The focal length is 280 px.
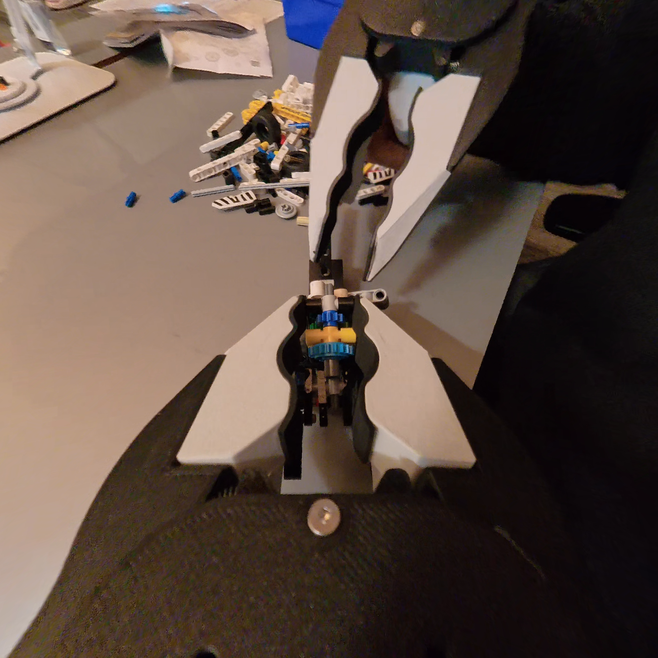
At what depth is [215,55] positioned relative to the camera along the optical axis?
1.197ft

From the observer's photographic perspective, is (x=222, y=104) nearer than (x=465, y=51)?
No

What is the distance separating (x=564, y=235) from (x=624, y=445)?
302 millimetres

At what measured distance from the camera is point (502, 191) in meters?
0.271

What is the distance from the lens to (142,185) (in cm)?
26.8

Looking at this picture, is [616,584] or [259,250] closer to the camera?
[616,584]

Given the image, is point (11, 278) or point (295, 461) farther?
point (11, 278)

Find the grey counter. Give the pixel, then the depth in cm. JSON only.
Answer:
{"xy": [107, 320], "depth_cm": 19.8}

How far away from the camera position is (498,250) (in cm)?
23.5

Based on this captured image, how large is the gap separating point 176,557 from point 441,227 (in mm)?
270

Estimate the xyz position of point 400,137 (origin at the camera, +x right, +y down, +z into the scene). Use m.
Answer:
(0.046, -0.125, 0.180)

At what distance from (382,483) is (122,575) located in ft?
0.154

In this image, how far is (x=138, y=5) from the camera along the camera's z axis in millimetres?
483

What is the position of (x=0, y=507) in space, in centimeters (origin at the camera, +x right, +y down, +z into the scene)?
(-17.3, 9.4, 14.5)

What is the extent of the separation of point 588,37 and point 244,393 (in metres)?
0.318

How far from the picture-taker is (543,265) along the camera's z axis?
0.799 ft

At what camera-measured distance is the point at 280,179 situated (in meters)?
0.268

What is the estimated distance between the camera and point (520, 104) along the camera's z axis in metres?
0.221
